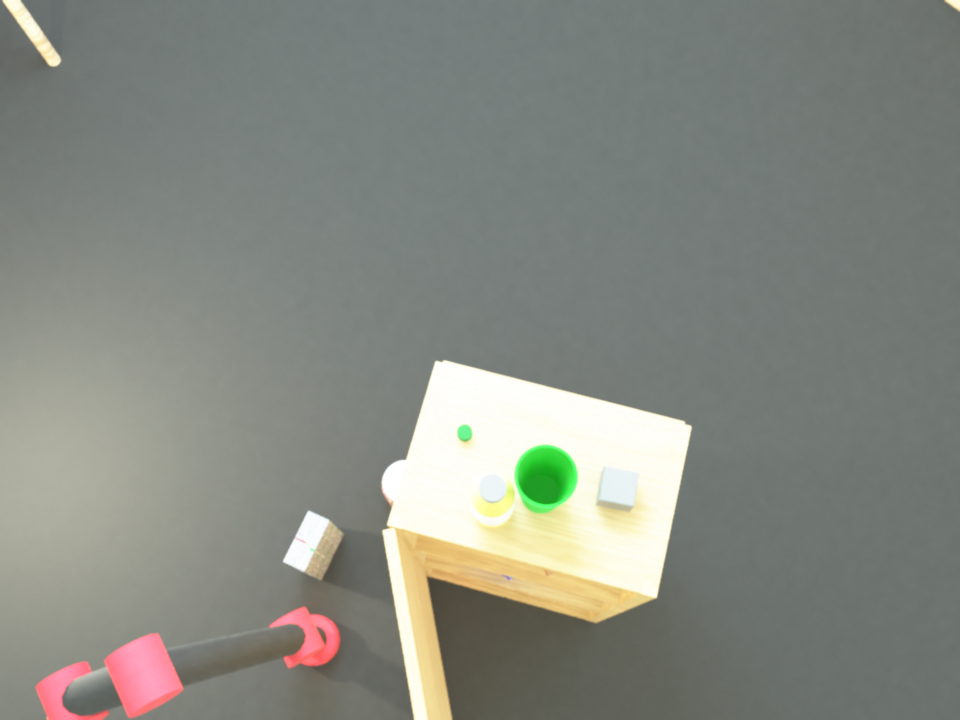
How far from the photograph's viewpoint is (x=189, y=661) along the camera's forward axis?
3.750 ft

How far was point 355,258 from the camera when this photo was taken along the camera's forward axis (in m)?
1.903

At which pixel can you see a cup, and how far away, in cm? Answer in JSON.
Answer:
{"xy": [545, 477], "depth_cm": 112.5}

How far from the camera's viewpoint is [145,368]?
1.833 metres

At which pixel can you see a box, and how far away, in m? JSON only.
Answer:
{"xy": [314, 546], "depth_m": 1.557}

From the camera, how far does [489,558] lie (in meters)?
1.299

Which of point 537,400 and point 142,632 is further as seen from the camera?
point 142,632

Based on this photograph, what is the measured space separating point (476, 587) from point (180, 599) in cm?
53.5

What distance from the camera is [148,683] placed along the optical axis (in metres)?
1.057

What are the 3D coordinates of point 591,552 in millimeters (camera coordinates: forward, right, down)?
(1101, 131, 226)

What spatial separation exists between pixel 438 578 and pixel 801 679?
661 millimetres

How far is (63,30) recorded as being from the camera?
6.824ft

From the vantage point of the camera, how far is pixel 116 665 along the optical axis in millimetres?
1065

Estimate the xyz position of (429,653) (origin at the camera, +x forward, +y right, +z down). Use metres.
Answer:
(1.331, -0.072, 0.416)

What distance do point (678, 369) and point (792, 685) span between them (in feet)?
1.975

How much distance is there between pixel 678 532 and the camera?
5.665 ft

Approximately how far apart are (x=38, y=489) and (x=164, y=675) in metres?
0.841

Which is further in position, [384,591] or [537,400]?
[384,591]

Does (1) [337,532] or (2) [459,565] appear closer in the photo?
(2) [459,565]
